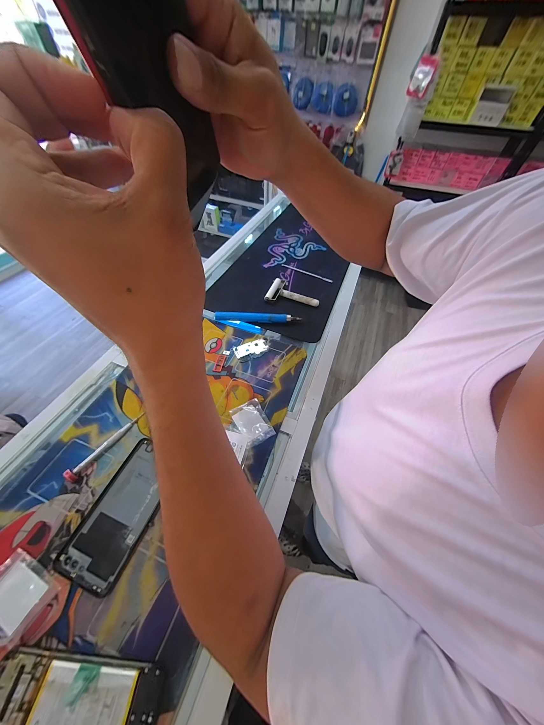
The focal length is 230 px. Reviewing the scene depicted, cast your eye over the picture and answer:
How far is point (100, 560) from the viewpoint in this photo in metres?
0.260

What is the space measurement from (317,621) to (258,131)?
1.125 ft

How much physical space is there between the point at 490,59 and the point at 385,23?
695mm

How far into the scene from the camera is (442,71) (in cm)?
132.8

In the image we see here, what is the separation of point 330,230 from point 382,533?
33.6 cm

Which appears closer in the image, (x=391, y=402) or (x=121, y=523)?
(x=391, y=402)

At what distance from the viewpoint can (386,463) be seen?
0.667 feet

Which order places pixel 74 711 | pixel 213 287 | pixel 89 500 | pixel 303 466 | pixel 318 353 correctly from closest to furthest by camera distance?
pixel 74 711
pixel 89 500
pixel 318 353
pixel 213 287
pixel 303 466

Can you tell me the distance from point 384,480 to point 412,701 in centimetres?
11.1

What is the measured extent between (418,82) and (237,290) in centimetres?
186.0

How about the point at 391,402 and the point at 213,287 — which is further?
the point at 213,287

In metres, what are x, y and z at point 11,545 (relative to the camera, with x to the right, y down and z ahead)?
(-0.297, 0.209, 0.262)

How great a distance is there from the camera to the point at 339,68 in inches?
64.61

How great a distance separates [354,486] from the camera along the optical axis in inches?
9.44

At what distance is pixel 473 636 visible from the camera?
118mm

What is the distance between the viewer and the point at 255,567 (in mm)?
168

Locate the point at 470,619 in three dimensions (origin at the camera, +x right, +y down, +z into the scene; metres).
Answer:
(0.105, 0.135, 0.121)

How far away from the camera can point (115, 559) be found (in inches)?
10.20

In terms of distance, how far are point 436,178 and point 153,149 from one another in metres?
2.463

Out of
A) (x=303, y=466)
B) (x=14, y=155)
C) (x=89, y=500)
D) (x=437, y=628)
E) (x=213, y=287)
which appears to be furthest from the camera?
(x=303, y=466)

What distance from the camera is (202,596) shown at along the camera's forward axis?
0.513 feet

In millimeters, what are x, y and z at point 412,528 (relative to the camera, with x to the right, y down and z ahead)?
(99, 117, 161)
